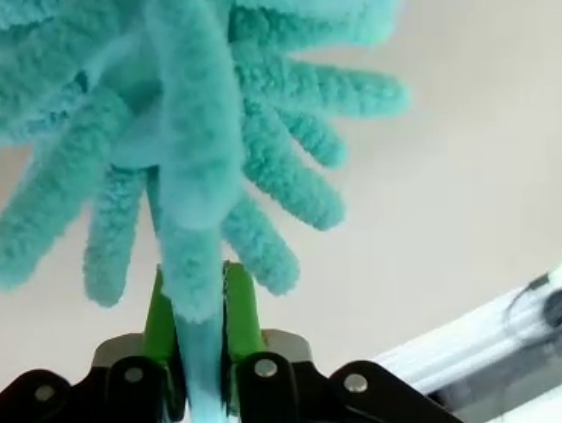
measured depth of pixel (442, 41) (inches) ... 7.2
measured depth of pixel (278, 326) (inches) ... 11.7
measured depth of pixel (368, 134) (inches) ... 8.2
measured depth of pixel (447, 295) (inches) ... 12.5
measured depth of pixel (433, 419) (inches) ... 3.9
measured depth of pixel (201, 41) (inches) ... 3.0
range to pixel (202, 259) (inches) ... 4.2
pixel (433, 419) → pixel (278, 326) length (inches) ... 7.9
